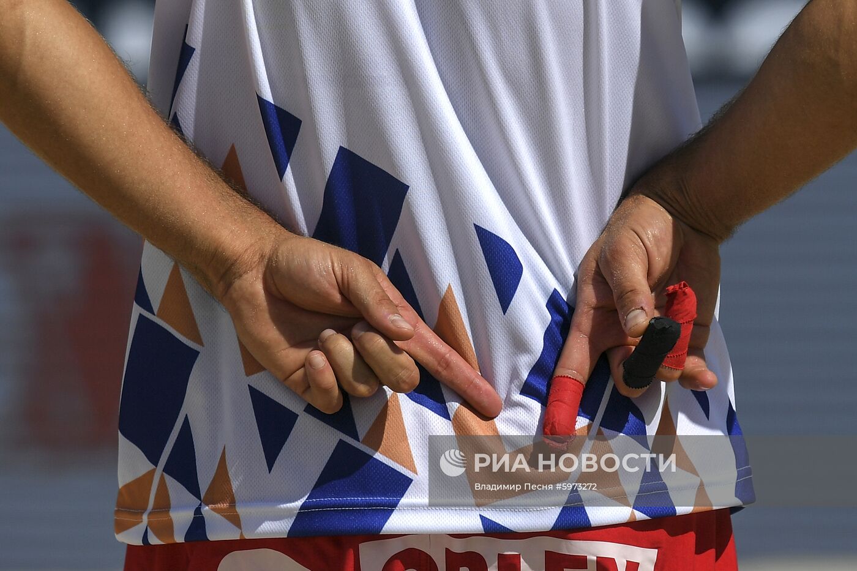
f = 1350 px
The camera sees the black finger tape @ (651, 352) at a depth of 80 centimeters.
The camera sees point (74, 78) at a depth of 79 centimeters.
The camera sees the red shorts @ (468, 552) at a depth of 82 centimeters.
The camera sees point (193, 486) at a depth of 84 centimeters.
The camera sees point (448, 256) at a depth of 84 centimeters.
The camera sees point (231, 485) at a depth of 83 centimeters.
